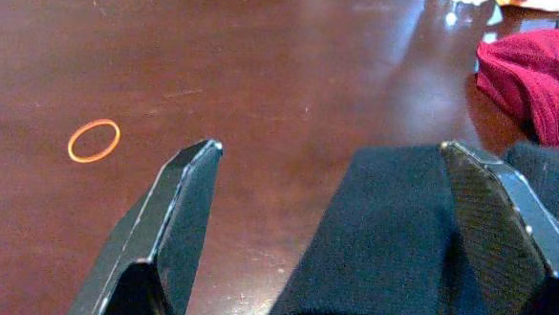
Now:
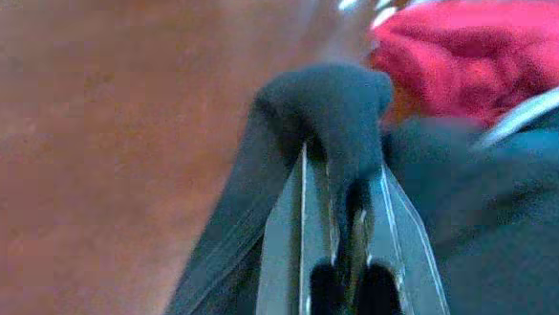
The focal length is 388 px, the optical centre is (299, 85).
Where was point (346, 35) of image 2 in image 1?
[447, 56]
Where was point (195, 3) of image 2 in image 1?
[299, 12]
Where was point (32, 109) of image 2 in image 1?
[156, 94]
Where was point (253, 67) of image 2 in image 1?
[354, 77]
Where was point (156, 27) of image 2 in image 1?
[263, 31]
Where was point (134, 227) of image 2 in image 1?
[242, 211]
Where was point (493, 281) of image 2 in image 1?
on the gripper
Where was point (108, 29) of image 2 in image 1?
[221, 29]
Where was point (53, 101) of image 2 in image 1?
[174, 89]
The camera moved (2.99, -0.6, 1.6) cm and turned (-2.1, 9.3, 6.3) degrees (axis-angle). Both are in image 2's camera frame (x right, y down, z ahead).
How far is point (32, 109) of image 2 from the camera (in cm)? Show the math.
Match in image 1: (156, 94)
Lens distortion: small
With the camera's turn undone = (156, 94) rotated by (2.1, -9.3, -6.3) degrees = (81, 100)
Shift in x = 81 - 32 = 49 px
Pixels from centre = 81 - 299 = -218 px
Depth = (focal length * move right - pixels from centre * move ahead) / shift = (388 * 2.99 - (-218) * 1.6) / 49 = (1160.12 - (-348.8)) / 49 = 1508.92 / 49 = 30.8 cm
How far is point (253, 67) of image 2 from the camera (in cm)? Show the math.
Match in image 1: (354, 77)
Lens distortion: small
With the camera's turn undone = (354, 77) rotated by (2.1, -9.3, -6.3) degrees = (289, 60)
Shift in x = 289 - 253 = 36 px
Pixels from centre = 289 - 299 = -10 px
Depth = (focal length * move right - pixels from centre * move ahead) / shift = (388 * 2.99 - (-10) * 1.6) / 36 = (1160.12 - (-16)) / 36 = 1176.12 / 36 = 32.7 cm
